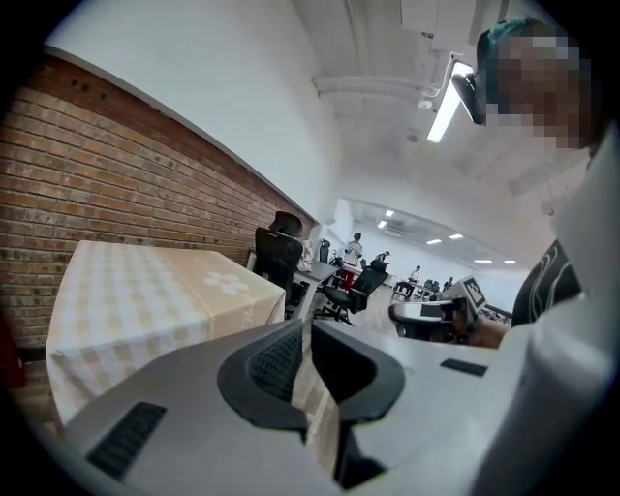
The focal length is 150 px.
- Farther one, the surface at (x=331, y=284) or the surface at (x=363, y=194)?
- the surface at (x=363, y=194)
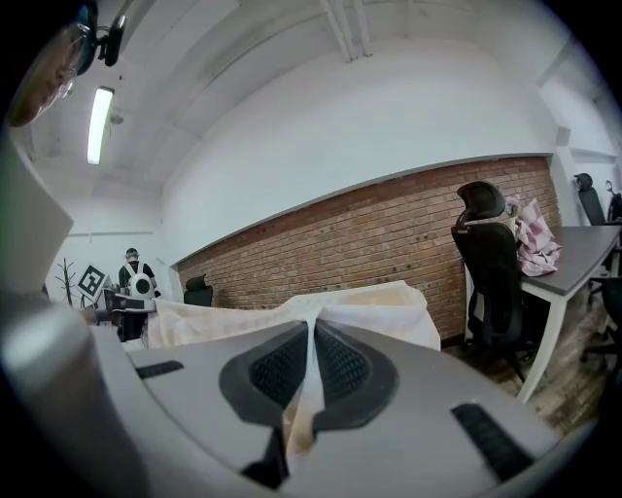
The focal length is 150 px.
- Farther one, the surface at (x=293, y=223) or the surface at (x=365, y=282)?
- the surface at (x=293, y=223)
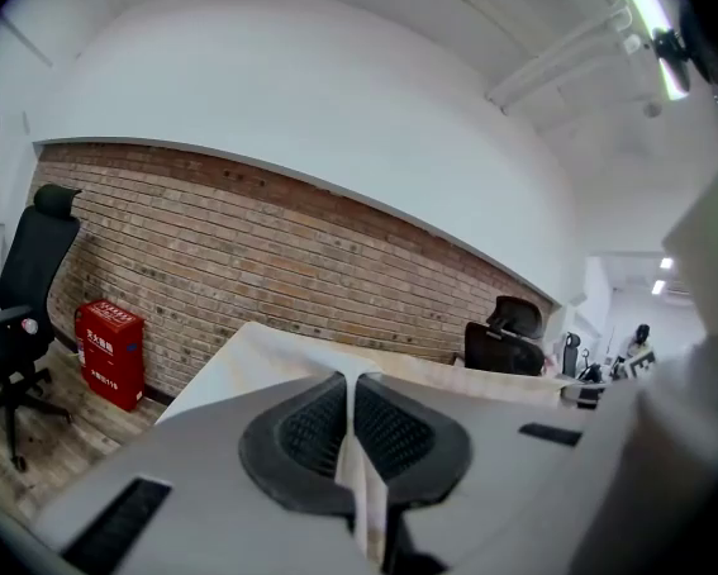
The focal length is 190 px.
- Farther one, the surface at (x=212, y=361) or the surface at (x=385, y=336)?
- the surface at (x=385, y=336)
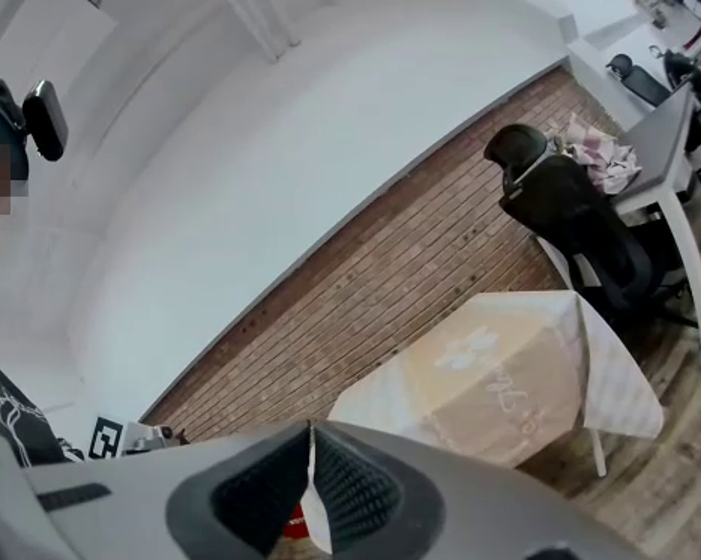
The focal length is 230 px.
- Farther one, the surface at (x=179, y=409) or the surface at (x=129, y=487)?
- the surface at (x=179, y=409)
